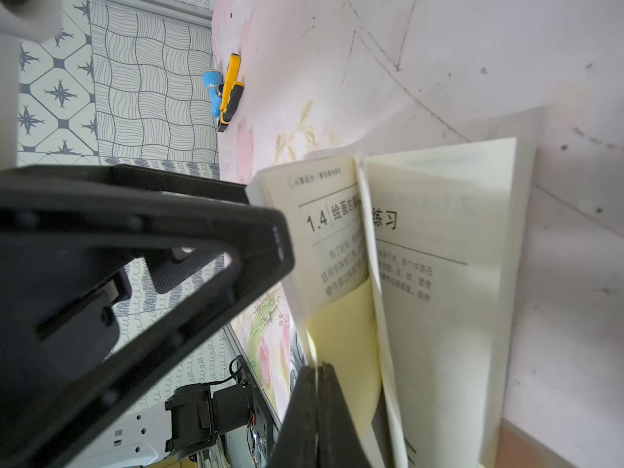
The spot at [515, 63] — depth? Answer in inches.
3.8 in
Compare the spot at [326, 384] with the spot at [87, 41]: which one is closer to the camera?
the spot at [326, 384]
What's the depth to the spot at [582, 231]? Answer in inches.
3.4 in
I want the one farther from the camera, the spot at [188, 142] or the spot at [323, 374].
the spot at [188, 142]
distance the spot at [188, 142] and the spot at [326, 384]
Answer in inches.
28.6 in
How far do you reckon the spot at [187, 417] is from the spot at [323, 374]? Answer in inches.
17.4 in
